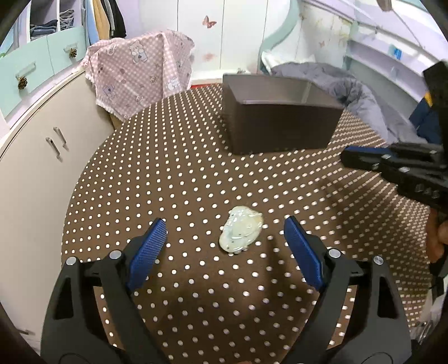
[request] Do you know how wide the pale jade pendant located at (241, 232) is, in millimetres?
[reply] 28
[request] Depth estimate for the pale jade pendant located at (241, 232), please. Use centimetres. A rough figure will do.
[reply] 13
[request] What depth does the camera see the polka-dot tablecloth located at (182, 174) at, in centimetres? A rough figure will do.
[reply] 18
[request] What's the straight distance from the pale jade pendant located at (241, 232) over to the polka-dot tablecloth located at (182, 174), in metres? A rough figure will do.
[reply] 0.09
